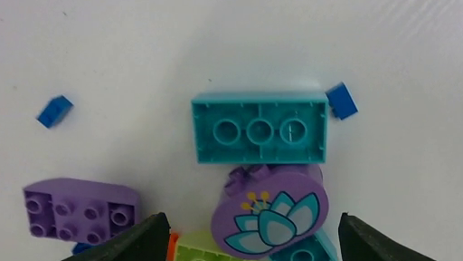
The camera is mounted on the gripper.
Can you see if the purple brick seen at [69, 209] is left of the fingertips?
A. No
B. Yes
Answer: B.
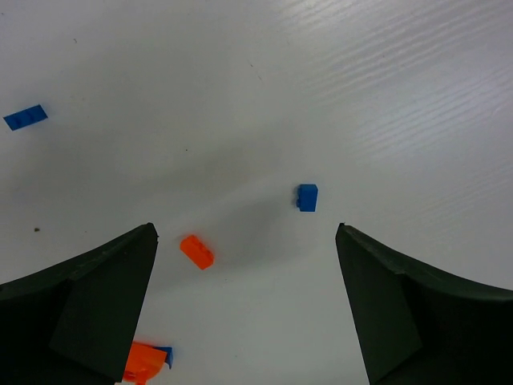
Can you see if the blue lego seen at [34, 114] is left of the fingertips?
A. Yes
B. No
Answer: A.
